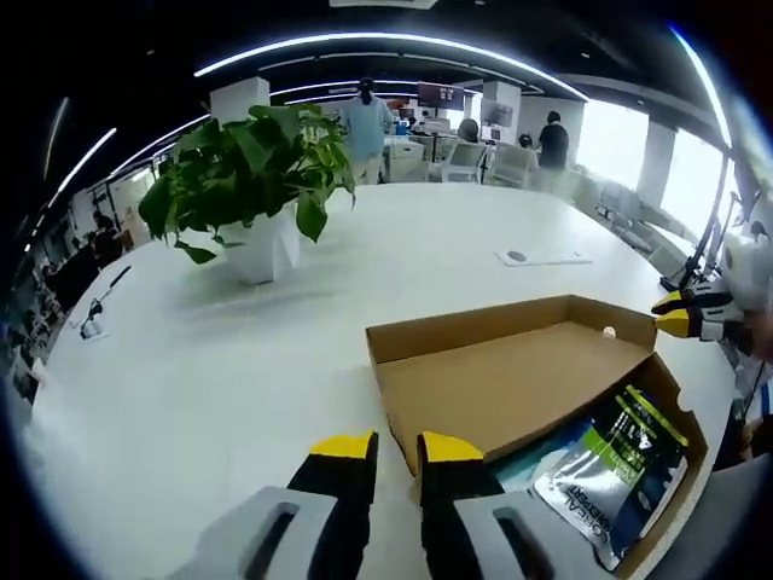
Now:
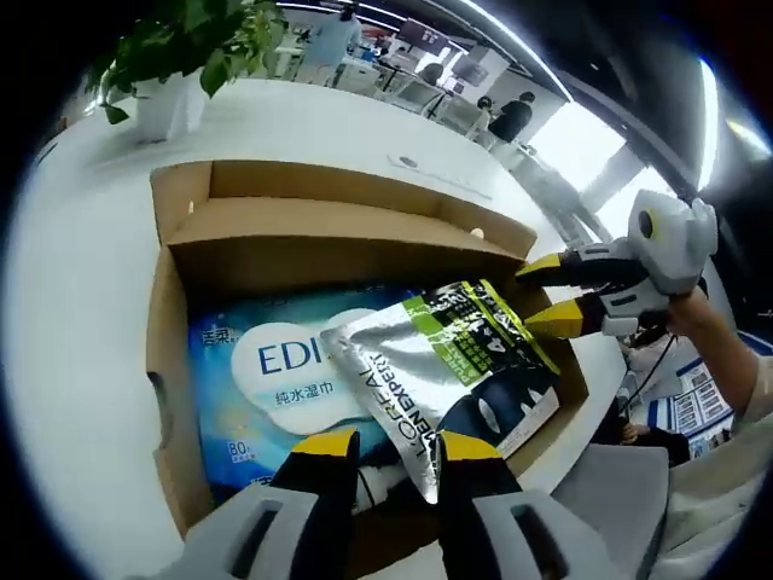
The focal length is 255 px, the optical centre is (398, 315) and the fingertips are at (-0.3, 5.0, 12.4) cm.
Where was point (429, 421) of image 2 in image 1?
[609, 519]
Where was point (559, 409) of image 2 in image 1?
[688, 468]
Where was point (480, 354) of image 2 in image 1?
[636, 456]
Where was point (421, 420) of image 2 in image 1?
[604, 520]
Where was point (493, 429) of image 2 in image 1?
[646, 508]
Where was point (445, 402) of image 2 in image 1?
[618, 503]
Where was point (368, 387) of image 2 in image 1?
[571, 510]
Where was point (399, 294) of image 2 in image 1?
[576, 429]
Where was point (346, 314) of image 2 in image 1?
[545, 462]
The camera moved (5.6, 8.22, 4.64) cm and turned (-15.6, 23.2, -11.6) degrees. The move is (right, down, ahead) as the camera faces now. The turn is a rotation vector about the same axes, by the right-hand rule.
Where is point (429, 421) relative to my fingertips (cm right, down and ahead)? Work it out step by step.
Same point in image 1: (609, 519)
Lens distortion: too large to triangulate
Depth ≈ 13.3 cm
Right of the camera ≈ 1.7 cm
Down from the camera ≈ 5.9 cm
Offset = (right, down, depth) − fingertips = (1.7, 5.9, 13.3) − (-0.3, 5.0, 12.4) = (2.0, 0.9, 0.9) cm
If I closed now, would that point be between the fingertips? maybe
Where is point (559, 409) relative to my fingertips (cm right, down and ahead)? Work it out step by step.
Same point in image 1: (688, 468)
Lens distortion: too large to triangulate
Depth ≈ 18.7 cm
Right of the camera ≈ 14.7 cm
Down from the camera ≈ 8.5 cm
Offset = (right, down, depth) − fingertips = (14.7, 8.5, 18.7) − (-0.3, 5.0, 12.4) = (15.0, 3.5, 6.3) cm
If I closed now, would that point be between the fingertips? no
